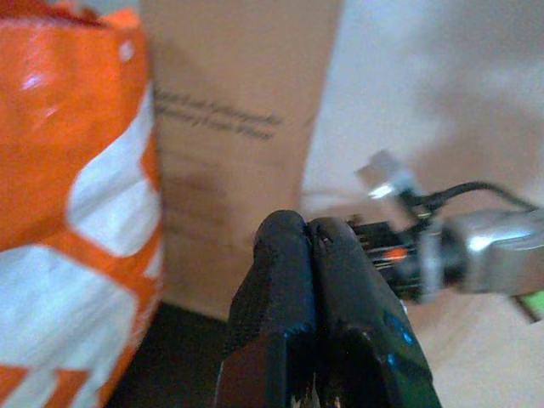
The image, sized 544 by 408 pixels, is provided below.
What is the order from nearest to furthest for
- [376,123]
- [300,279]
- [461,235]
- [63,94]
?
[300,279] → [63,94] → [461,235] → [376,123]

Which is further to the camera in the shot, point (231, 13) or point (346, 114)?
point (346, 114)

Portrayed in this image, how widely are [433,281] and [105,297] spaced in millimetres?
264

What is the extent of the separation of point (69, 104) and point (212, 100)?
0.484 feet

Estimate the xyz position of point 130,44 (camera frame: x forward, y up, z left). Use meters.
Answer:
(0.244, 0.112, 0.102)

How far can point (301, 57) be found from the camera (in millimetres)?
300

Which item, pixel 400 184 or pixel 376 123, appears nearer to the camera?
pixel 400 184

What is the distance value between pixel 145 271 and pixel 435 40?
1.375 ft

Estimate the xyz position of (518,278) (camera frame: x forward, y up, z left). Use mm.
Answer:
(258, -57, -184)

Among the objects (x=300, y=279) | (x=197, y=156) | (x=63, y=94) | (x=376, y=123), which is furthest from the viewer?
(x=376, y=123)

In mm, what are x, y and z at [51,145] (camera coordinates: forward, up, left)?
(198, 33, 128)

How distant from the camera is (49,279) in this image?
220mm

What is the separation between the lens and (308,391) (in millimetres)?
63

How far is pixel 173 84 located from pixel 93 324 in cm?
22.2

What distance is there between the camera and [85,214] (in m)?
0.235

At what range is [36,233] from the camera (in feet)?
0.665

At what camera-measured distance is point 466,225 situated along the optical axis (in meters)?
0.262

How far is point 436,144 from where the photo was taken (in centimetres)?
46.5

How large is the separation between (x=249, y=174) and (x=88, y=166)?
0.165 meters

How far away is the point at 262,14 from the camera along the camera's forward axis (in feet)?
0.949

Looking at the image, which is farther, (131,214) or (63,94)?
(131,214)

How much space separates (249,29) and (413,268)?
0.242 m

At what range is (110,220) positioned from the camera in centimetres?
26.4
